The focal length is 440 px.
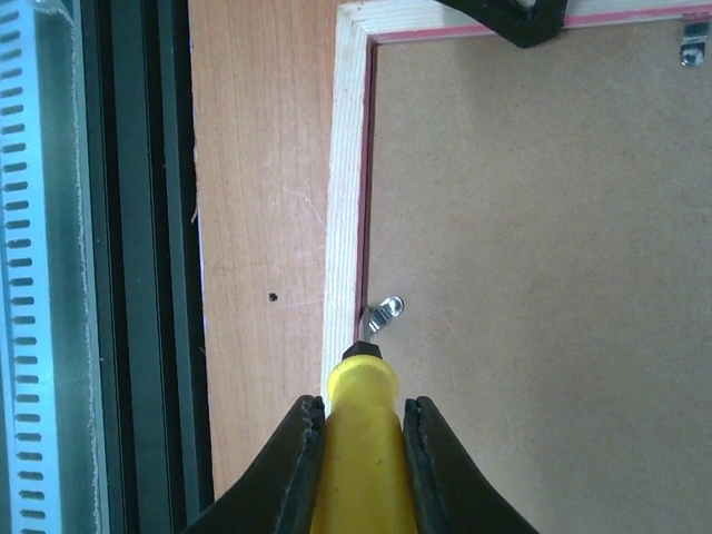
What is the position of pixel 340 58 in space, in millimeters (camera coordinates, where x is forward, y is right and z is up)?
(186, -6, 89)

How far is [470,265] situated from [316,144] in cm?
9.0

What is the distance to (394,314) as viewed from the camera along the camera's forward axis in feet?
0.61

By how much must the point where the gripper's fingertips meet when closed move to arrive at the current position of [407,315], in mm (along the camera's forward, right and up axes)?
(89, 21, 11)

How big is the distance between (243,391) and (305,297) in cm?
5.7

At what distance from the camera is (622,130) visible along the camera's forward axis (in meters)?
0.16

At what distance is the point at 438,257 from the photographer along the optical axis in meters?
0.18

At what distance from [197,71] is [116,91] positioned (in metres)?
0.05

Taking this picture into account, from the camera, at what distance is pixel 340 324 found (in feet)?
0.64

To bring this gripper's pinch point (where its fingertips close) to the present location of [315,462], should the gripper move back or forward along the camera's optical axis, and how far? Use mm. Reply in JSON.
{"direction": "back", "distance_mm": 31}

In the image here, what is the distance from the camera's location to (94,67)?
0.765ft

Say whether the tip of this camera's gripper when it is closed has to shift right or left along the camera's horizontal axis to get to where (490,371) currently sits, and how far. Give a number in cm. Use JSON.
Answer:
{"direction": "right", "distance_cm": 5.3}

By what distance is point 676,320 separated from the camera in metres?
0.16

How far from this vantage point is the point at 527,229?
171 millimetres

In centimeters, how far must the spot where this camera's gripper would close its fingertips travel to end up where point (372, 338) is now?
9.4

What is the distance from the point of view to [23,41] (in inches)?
9.67

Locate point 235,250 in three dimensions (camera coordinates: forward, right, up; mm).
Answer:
(215, -59, 7)

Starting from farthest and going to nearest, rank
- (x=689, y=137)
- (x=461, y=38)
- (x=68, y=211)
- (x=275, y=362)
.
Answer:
1. (x=68, y=211)
2. (x=275, y=362)
3. (x=461, y=38)
4. (x=689, y=137)

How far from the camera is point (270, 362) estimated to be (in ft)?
0.69

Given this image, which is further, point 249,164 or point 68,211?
point 68,211

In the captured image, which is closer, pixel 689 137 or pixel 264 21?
pixel 689 137

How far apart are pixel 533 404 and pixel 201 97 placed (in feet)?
0.69

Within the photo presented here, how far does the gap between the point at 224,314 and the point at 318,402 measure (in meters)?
0.14

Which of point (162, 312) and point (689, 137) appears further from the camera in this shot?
point (162, 312)

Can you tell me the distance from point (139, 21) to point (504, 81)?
0.620 ft

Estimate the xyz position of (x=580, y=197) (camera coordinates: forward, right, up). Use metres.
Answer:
(0.166, 0.086, 0.026)

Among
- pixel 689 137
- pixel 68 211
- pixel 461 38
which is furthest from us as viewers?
pixel 68 211
